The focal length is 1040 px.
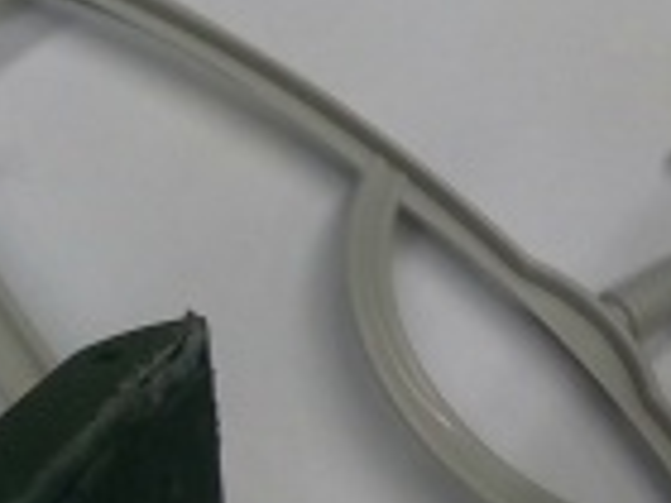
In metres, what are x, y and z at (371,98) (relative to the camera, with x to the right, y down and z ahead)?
(0.010, -0.039, 0.271)

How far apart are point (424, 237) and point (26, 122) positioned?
0.10m

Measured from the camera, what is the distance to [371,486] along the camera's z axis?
0.666 feet

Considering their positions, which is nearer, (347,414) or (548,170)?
(347,414)

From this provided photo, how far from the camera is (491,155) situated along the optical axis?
261 millimetres

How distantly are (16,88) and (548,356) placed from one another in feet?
0.46

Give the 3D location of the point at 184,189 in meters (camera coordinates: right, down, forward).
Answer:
(-0.033, -0.014, 0.249)

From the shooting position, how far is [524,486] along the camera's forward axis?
0.658 ft

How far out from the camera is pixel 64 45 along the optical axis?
0.28 meters

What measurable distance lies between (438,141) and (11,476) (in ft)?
0.65

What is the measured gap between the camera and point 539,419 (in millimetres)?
213

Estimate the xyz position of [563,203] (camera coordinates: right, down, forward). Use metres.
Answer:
(0.056, -0.012, 0.252)

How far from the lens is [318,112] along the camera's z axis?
0.26 m

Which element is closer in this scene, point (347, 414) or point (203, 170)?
point (347, 414)

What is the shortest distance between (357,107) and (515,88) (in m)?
0.04

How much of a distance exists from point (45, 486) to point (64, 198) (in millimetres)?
178

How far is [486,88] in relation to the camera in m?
0.28

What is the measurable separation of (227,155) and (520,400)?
0.302ft

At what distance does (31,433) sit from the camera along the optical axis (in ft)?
0.26

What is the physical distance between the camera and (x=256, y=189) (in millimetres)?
249
